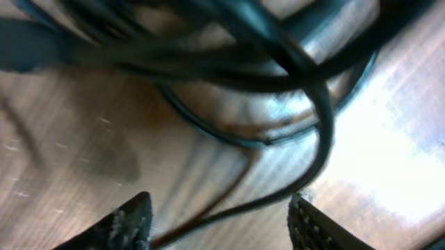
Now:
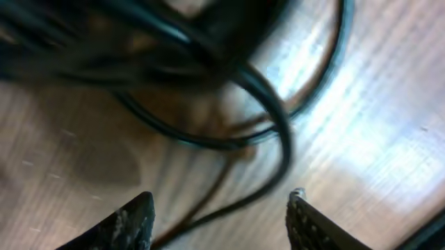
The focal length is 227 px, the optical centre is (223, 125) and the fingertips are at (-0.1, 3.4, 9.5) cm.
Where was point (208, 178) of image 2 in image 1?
[228, 175]
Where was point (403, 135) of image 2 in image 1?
[421, 150]
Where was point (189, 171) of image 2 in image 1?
[212, 166]
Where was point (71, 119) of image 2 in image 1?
[109, 107]
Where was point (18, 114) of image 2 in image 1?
[59, 98]
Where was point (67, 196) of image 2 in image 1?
[92, 182]
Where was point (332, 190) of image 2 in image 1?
[346, 197]
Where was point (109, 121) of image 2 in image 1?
[144, 112]
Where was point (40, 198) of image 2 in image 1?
[67, 181]
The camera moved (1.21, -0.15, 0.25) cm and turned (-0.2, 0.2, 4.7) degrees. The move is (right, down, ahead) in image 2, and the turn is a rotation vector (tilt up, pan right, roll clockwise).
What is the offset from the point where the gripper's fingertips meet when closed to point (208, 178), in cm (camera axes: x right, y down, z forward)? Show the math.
Same point in image 1: (228, 175)
Lens distortion: small
With the camera's turn undone = (228, 175) rotated by (0.2, -0.2, -4.7) degrees = (231, 174)
Disparity in x = 231 − 208 = 23 px
Pixels from centre = 231 − 223 = 8 px
Depth = (focal length × move right − pixels from centre × move ahead) ÷ disparity = (227 × 1.21 − 8 × 0.25) ÷ 23 = (274.67 − 2) ÷ 23 = 272.67 ÷ 23 = 11.9 cm
Right of the camera = (x − centre x) × depth ÷ focal length = (208 − 223) × 11.9 ÷ 227 = -0.8 cm
Down from the camera = (y − centre y) × depth ÷ focal length = (178 − 125) × 11.9 ÷ 227 = 2.8 cm
Offset = (right, down, depth) − fingertips = (-0.8, 2.8, 11.9) − (-0.1, 3.4, 9.5) = (-0.7, -0.6, 2.4) cm
Between the fingers? no
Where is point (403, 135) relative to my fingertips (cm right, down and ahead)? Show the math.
Same point in image 1: (421, 150)
Lens distortion: small
With the camera's turn undone = (421, 150) rotated by (0.2, -0.2, -4.7) degrees = (421, 133)
Disparity in x = 421 − 403 = 18 px
Pixels from centre = 421 − 223 = 198 px
Depth = (focal length × move right − pixels from centre × move ahead) ÷ disparity = (227 × 1.21 − 198 × 0.25) ÷ 18 = (274.67 − 49.5) ÷ 18 = 225.17 ÷ 18 = 12.5 cm
Right of the camera ≈ 10.1 cm
Down from the camera ≈ 0.6 cm
Offset = (right, down, depth) − fingertips = (10.1, 0.6, 12.5) − (-0.1, 3.4, 9.5) = (10.2, -2.8, 3.0) cm
Between the fingers? no
